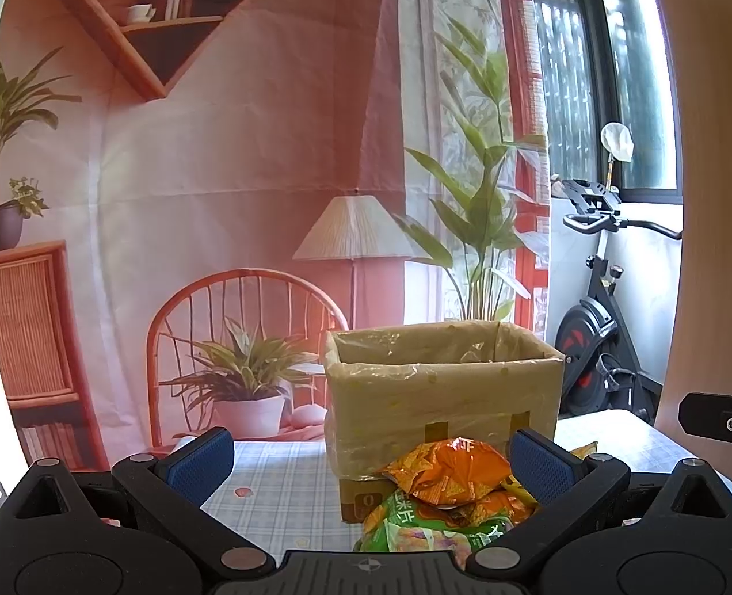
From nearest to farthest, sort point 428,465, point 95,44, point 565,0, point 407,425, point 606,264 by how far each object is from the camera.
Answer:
point 428,465 → point 407,425 → point 95,44 → point 606,264 → point 565,0

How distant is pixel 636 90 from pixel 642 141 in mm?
277

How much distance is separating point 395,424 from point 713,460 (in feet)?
1.95

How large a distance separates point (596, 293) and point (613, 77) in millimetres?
1196

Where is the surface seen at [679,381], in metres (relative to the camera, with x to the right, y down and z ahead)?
(0.618, 0.153, 0.665)

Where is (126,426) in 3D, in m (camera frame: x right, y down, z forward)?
(-0.472, 0.245, 0.719)

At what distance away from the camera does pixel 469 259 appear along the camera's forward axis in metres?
0.90

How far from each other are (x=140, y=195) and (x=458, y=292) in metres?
0.66

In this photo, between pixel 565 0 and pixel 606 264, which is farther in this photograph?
pixel 565 0

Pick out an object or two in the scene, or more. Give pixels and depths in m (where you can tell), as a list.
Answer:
- exercise bike (603,338): 1.379 m
- green bag (419,528)
- printed room backdrop (240,183): 0.725 m
- orange bag (450,473): 0.399 m
- plastic-wrapped cardboard box (442,384): 0.472 m
- table (275,494): 0.578 m

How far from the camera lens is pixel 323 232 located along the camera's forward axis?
0.79m

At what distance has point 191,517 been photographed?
0.224ft

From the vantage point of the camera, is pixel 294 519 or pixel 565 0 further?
pixel 565 0

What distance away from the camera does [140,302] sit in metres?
0.70

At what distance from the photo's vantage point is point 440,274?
882 mm

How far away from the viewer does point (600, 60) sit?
1.74 meters

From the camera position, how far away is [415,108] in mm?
805

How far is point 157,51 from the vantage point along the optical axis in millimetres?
628
